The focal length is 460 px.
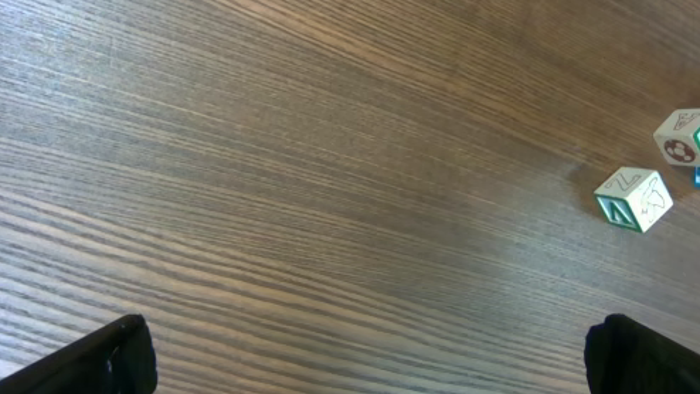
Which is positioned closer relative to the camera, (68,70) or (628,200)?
(68,70)

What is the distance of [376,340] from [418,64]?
0.168 meters

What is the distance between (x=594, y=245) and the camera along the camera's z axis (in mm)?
314

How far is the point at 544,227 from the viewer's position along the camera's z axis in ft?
0.991

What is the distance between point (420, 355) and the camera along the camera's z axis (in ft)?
0.958

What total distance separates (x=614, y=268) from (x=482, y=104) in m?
0.160

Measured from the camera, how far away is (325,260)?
0.268m

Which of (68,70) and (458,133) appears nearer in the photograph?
(68,70)

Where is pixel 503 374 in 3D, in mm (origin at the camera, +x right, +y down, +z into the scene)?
(104, 120, 310)

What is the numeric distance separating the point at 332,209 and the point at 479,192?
95 mm

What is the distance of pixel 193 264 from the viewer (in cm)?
25.1

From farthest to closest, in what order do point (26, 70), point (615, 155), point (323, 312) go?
point (615, 155) → point (323, 312) → point (26, 70)

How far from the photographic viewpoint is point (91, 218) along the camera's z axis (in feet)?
0.773

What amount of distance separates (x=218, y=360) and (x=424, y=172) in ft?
0.518

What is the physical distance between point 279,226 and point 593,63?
230 millimetres

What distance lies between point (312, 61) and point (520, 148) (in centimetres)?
14.3

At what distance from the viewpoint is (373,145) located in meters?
0.265

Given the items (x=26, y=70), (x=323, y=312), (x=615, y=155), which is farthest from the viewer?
(x=615, y=155)

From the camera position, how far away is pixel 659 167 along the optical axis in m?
0.320

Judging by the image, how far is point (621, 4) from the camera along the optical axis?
0.293 metres

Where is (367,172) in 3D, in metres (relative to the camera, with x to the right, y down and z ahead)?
(0.011, -0.015, 0.267)

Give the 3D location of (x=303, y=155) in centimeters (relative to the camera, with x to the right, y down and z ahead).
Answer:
(-2.5, -2.3, 25.6)

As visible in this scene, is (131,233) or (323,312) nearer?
(131,233)
